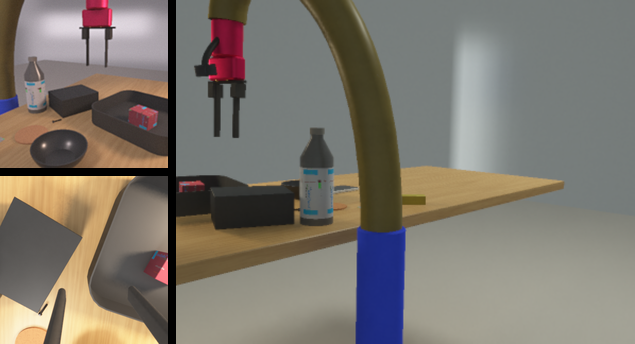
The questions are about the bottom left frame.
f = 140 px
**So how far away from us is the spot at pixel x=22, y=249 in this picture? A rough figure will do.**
0.23 metres.

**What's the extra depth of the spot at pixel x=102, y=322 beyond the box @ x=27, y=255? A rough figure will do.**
0.10 metres.

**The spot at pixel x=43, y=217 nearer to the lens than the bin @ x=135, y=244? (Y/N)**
Y.

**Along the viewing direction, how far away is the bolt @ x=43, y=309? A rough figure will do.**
0.31 metres.

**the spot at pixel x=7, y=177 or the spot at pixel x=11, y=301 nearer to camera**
The spot at pixel x=7, y=177.

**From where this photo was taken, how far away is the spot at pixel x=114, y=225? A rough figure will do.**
0.29 metres.

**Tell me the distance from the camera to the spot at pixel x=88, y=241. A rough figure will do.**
0.29 metres.

